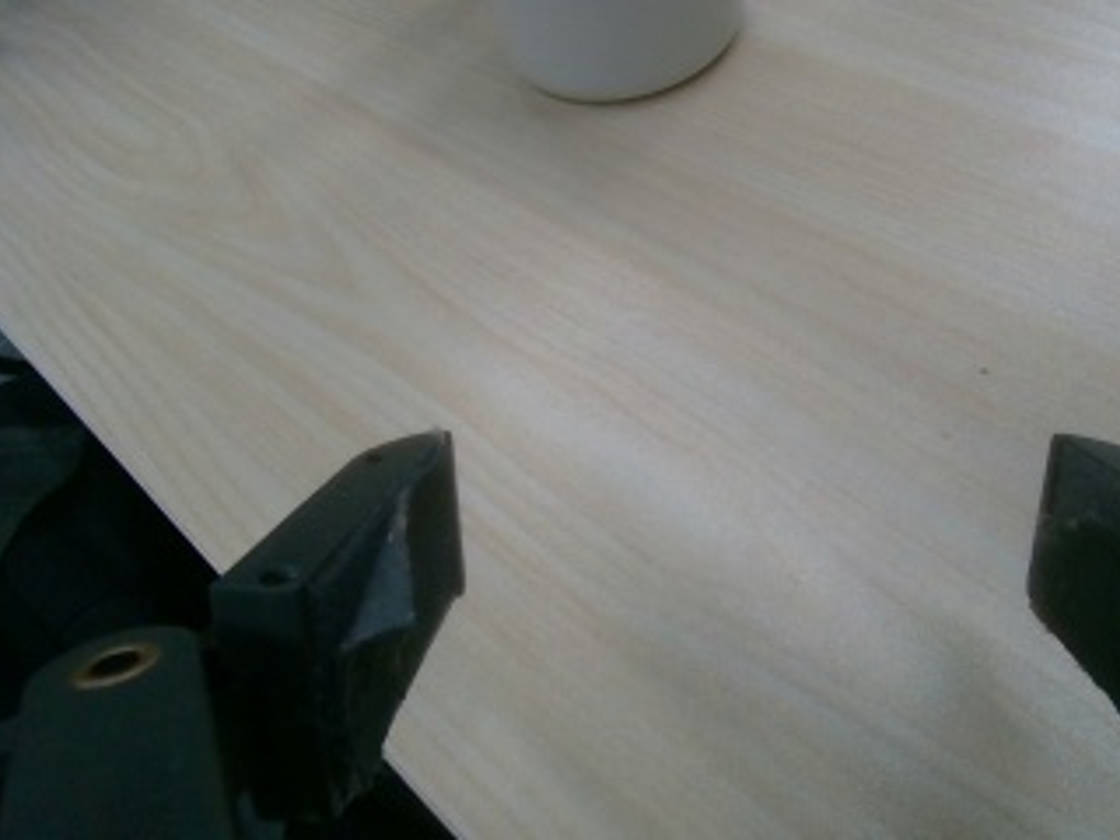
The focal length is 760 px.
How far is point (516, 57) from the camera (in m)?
0.210
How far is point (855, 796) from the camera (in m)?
0.112
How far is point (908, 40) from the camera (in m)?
0.205
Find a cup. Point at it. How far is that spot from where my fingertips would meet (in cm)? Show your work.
Where the fingertips would meet: at (734, 463), depth ~ 11.2 cm
Cup: at (600, 50), depth ~ 19.3 cm
Ahead = object depth - fingertip depth = 19.3 - 11.2 = 8.1 cm
Right of the fingertips ~ -2.8 cm
Down from the fingertips ~ -10.0 cm
Straight-line distance = sqrt(ahead**2 + right**2 + down**2) = sqrt(8.1**2 + (-2.8)**2 + (-10.0)**2) = 13.2 cm
